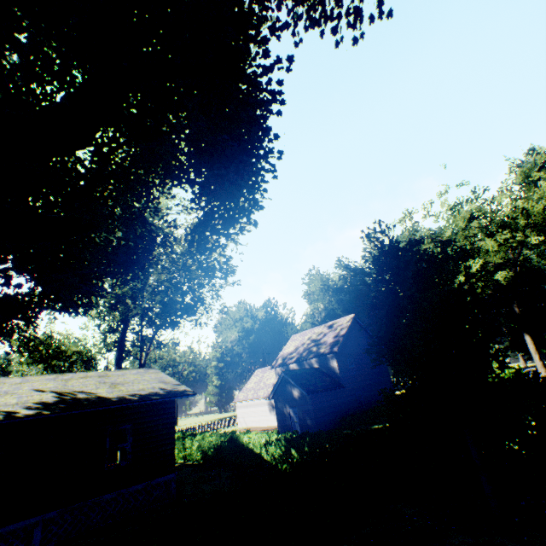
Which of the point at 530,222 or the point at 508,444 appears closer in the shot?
the point at 508,444

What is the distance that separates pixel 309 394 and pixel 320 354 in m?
6.76

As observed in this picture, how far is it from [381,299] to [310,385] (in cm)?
1906

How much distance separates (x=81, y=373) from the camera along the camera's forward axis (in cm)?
1641

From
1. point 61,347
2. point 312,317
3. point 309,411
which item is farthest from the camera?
point 312,317

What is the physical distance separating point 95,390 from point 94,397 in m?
1.14

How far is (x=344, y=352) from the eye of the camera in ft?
101

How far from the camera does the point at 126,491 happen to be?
39.1 ft

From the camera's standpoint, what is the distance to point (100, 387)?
1388cm

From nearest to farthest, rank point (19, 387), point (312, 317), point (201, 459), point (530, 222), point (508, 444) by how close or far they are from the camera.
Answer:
point (508, 444), point (19, 387), point (201, 459), point (530, 222), point (312, 317)

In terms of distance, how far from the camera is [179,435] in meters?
23.3

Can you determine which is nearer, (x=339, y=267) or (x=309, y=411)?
(x=309, y=411)

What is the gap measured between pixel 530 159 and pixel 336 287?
144 ft

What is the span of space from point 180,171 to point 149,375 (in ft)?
40.5

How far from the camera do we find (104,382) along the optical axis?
48.6ft

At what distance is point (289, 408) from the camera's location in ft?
87.6

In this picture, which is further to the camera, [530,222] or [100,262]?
[530,222]

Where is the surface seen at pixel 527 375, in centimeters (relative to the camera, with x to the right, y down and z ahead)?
(748, 302, 802)

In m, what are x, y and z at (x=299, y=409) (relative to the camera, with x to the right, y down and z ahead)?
(2.46, 12.94, 25.80)

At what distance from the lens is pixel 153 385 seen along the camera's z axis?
49.2ft

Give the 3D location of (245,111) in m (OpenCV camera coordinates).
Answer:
(-1.16, -6.74, 11.38)

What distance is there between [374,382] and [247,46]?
33.5m

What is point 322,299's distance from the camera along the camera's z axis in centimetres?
6862
